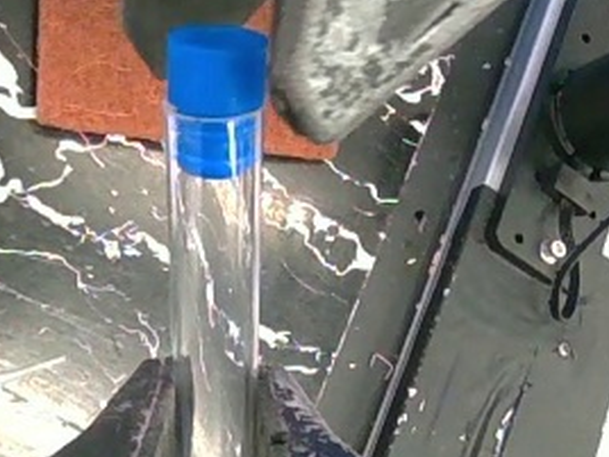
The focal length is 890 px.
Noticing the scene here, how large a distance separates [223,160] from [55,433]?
0.282 meters

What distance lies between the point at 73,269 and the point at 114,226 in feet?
0.090

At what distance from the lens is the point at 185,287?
121mm

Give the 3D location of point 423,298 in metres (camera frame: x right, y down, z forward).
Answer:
(0.061, 0.037, 0.466)

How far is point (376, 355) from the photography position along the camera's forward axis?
44.4cm

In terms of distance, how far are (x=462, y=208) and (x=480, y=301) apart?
53 mm

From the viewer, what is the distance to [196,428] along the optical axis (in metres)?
0.134

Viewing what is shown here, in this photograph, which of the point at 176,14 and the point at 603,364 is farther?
the point at 603,364

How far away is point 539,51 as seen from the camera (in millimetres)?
531

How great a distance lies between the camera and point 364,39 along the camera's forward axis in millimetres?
99

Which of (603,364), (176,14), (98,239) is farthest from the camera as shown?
(603,364)

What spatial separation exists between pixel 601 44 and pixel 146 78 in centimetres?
28.9

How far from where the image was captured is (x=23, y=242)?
1.215 feet

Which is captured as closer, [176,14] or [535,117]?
[176,14]

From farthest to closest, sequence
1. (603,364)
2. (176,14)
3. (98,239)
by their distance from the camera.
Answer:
(603,364), (98,239), (176,14)

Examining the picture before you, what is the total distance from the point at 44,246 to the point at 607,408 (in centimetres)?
31.6

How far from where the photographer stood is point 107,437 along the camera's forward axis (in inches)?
4.08

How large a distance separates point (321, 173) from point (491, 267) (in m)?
0.108

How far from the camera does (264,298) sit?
0.418 m

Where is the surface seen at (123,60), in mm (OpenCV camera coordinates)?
(-82, -76, 399)

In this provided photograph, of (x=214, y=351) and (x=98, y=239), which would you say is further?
(x=98, y=239)

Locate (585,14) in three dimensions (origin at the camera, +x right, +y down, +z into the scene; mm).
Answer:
(165, -126, 545)

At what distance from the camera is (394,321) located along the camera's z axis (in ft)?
1.490
